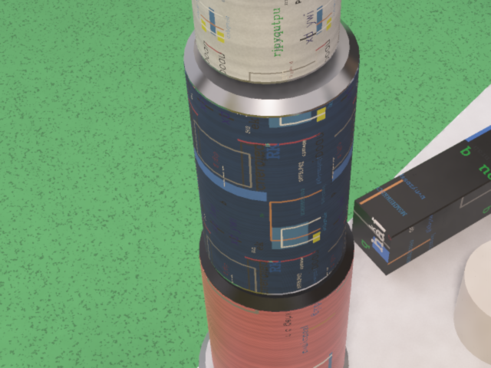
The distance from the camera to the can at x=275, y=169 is 34.8 cm.
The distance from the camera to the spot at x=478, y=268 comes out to 54.2 cm.
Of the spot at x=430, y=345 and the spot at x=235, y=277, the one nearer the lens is the spot at x=235, y=277.
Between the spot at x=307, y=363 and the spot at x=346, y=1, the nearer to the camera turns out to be the spot at x=307, y=363.
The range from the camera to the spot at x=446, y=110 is 169.5 cm.
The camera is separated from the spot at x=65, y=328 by 142.3 cm.
